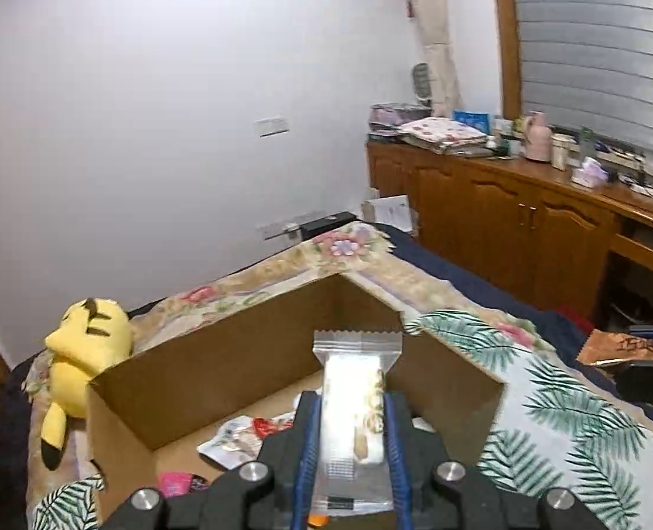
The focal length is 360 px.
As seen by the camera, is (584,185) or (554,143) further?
(554,143)

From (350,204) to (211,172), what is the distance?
95.4 cm

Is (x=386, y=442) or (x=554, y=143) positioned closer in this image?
(x=386, y=442)

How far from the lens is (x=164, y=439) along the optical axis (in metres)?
0.351

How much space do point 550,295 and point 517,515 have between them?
1.594m

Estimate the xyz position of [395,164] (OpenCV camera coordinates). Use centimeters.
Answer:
(39.7, -60.9, 206.2)

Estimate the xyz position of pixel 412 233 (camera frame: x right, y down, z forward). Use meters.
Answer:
(0.502, -0.194, 2.072)

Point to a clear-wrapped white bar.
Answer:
[353,420]

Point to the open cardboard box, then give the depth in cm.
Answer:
(218, 368), 36.6 cm

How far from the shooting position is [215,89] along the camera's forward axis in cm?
168.4

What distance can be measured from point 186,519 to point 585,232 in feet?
4.817

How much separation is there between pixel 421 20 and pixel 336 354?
7.320ft

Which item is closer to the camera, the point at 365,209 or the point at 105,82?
the point at 105,82

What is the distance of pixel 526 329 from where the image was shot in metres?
0.824

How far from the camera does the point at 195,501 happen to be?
67 mm

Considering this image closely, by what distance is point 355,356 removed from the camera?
12.6 centimetres

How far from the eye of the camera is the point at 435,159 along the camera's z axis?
1752mm

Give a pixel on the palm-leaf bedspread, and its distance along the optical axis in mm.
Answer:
(581,438), 285 mm

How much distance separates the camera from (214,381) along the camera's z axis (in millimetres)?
368

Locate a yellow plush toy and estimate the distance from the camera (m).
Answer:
(86, 350), 0.713 m

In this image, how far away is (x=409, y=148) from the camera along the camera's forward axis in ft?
6.224
